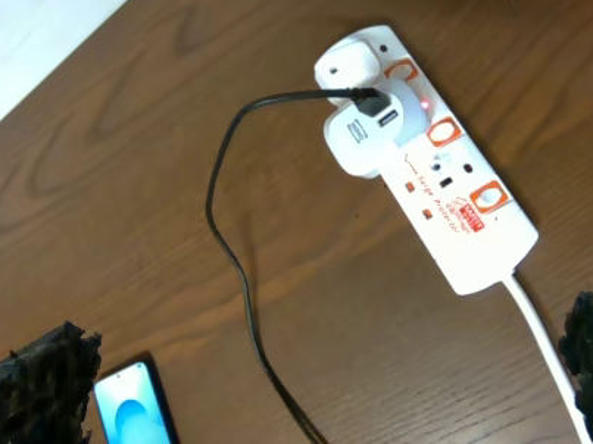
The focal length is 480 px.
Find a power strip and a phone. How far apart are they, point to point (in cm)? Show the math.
Power strip: at (396, 135), depth: about 31.1 cm
Phone: at (128, 390), depth: about 43.7 cm
Offset in the image plane: about 31.6 cm
Depth offset = 43.7 - 31.1 = 12.6 cm
Distance = sqrt(offset in the image plane^2 + depth offset^2) = sqrt(31.6^2 + 12.6^2) = 34.0 cm
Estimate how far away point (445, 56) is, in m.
0.364
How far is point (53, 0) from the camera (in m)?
0.466
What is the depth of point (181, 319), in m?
0.433
